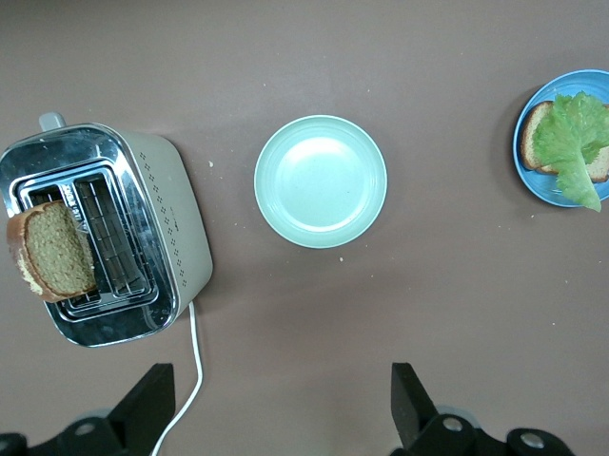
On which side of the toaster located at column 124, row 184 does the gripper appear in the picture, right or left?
right

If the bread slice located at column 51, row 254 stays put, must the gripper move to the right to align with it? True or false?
false

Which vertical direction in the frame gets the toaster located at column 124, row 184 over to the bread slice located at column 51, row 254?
down

